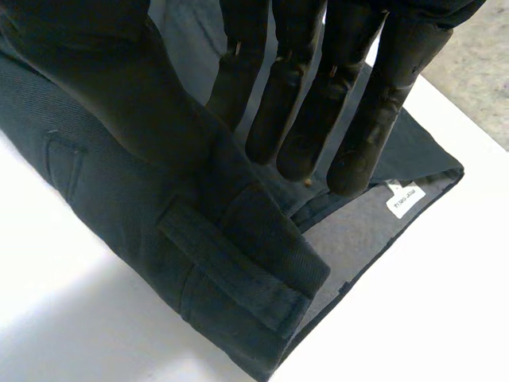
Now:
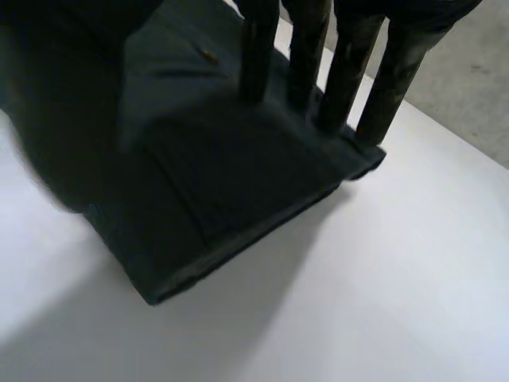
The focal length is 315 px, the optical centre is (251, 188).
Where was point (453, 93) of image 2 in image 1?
out of view
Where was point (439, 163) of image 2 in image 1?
out of view
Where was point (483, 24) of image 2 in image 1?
out of view
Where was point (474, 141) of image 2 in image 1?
out of view
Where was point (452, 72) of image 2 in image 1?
out of view
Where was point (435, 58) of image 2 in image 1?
out of view
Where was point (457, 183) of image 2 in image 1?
out of view
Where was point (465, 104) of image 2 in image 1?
out of view
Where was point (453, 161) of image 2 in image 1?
out of view
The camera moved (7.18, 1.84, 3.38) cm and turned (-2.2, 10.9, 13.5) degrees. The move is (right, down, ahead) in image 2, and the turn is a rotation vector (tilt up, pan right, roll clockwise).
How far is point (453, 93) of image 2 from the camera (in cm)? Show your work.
Same point in image 1: out of view, so can't triangulate
Estimated depth ~ 57.5 cm
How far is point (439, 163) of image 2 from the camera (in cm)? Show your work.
Same point in image 1: out of view, so can't triangulate
Estimated depth ~ 46.0 cm
